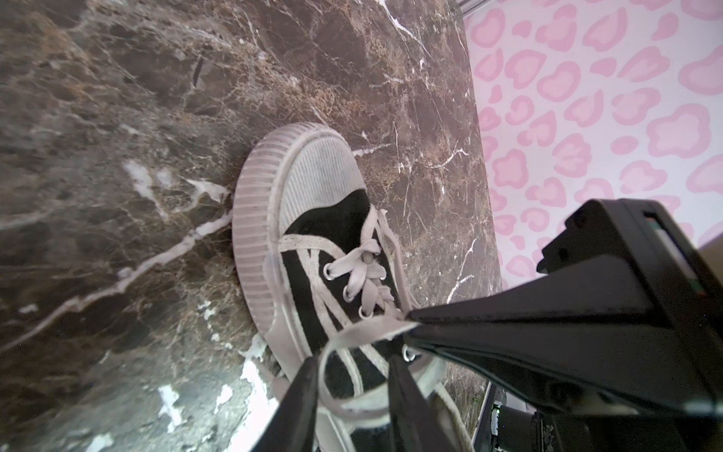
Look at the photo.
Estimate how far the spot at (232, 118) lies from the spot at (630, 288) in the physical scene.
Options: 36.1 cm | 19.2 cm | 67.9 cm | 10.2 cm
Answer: 19.2 cm
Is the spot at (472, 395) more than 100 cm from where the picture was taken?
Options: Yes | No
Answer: No
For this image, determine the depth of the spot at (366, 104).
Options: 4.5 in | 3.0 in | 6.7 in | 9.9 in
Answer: 9.9 in
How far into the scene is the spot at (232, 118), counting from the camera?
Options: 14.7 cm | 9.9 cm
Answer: 14.7 cm
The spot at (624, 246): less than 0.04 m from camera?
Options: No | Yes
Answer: No
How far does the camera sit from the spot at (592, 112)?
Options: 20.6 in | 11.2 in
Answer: 20.6 in
